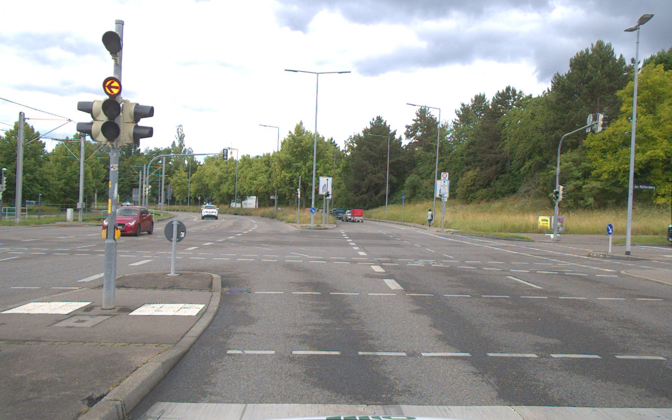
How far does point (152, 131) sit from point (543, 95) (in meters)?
66.2

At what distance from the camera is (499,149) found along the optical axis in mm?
69700

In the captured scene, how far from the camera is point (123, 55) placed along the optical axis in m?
7.99

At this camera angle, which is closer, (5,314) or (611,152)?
(5,314)

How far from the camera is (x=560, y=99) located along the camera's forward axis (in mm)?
54086

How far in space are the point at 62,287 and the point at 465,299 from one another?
24.0 feet

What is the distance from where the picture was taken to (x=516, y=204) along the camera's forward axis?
5857 centimetres

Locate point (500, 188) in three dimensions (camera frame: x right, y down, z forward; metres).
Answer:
(18.99, -2.01, 67.59)

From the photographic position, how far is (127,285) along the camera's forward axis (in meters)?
10.2

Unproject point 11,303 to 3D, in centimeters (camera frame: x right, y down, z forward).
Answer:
(-496, 139, 850)

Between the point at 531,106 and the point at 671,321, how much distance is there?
204 feet

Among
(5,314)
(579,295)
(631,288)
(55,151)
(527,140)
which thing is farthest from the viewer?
(55,151)

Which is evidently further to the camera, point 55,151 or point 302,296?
point 55,151

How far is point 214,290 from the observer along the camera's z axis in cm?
1002

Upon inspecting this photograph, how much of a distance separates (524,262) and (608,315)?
348 inches

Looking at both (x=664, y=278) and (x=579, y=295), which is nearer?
(x=579, y=295)

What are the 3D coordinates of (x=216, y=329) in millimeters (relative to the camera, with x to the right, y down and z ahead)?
(-1560, 1457, 7048)

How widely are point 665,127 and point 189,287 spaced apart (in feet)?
154

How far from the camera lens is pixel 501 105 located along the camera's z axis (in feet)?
233

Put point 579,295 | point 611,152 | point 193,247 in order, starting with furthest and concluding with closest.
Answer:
point 611,152 → point 193,247 → point 579,295

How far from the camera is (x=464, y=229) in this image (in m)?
43.9

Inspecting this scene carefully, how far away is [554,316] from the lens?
8354mm

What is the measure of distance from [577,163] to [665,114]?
25.4ft
